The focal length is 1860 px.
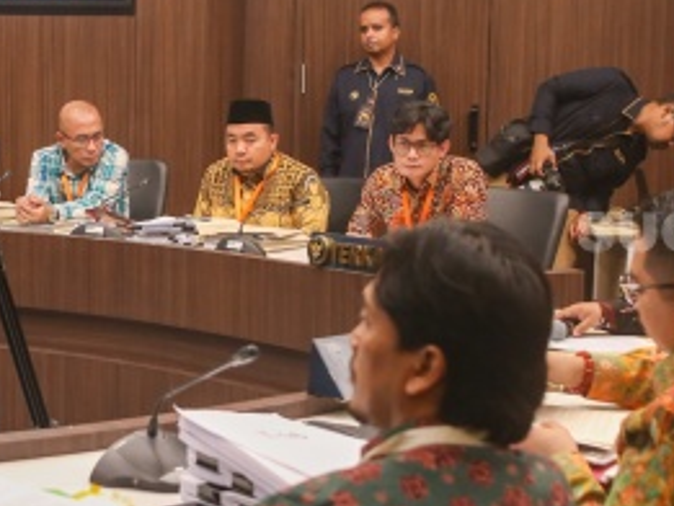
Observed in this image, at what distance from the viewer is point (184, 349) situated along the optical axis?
560 centimetres

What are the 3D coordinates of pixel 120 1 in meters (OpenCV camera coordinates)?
(-0.92, -1.08, 7.89)

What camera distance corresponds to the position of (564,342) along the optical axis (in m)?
3.60

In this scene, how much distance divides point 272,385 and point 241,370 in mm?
198

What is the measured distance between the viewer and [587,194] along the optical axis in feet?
24.5

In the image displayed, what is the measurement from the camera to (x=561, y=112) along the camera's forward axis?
26.0 feet

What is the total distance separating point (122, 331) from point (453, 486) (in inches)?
161

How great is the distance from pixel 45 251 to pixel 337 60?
9.13ft

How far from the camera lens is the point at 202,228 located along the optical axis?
5.94 metres

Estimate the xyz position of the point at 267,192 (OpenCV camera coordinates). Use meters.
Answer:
(-0.23, -0.20, 6.26)

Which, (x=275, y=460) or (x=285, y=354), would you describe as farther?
(x=285, y=354)

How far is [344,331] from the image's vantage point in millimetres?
4763

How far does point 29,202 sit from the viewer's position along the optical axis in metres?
6.10

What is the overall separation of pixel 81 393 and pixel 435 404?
13.8ft

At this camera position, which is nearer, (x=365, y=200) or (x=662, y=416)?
(x=662, y=416)

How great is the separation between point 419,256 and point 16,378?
424cm

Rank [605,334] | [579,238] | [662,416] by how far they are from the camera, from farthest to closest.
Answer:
1. [579,238]
2. [605,334]
3. [662,416]

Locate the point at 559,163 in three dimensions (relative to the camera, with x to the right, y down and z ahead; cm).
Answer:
(87, -35, 748)

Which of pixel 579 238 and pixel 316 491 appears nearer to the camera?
pixel 316 491

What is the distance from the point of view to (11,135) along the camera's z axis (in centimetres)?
798

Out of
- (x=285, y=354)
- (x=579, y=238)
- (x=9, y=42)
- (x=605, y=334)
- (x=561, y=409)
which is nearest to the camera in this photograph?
(x=561, y=409)

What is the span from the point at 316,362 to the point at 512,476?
4.39ft

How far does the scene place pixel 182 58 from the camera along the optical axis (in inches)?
313
